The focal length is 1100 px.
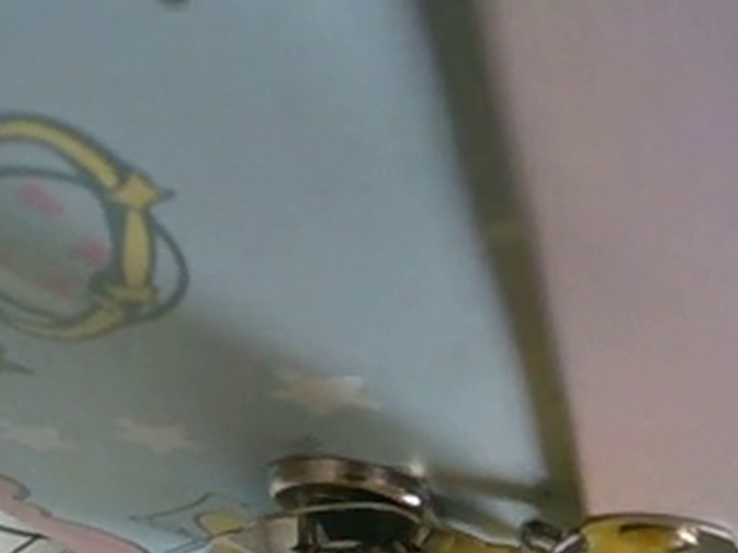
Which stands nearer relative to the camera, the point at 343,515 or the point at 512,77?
the point at 512,77

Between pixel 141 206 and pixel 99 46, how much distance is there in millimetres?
12

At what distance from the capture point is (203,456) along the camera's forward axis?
0.090m

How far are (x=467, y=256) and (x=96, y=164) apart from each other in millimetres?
20

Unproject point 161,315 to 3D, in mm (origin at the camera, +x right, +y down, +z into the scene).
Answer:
(-13, 3, 70)

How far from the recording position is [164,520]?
0.109 meters

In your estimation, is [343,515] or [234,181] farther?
[343,515]

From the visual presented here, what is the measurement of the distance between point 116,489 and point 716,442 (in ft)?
0.182

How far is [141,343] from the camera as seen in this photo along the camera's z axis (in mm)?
73

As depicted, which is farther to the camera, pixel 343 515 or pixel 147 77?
pixel 343 515

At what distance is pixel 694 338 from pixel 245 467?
0.136 feet

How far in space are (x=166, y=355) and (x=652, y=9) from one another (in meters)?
0.043

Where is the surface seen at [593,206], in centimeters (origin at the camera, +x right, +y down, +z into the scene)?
(1.1, -0.3, 5.5)

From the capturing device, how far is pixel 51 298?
70 mm

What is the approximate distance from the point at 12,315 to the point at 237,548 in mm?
49

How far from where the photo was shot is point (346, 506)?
8.4 cm

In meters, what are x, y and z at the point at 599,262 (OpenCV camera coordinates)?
(0.012, -0.001, 0.058)

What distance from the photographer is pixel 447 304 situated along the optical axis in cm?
6.4

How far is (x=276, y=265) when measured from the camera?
0.206 feet

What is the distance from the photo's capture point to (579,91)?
48 millimetres

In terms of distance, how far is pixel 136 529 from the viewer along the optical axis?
4.42 inches
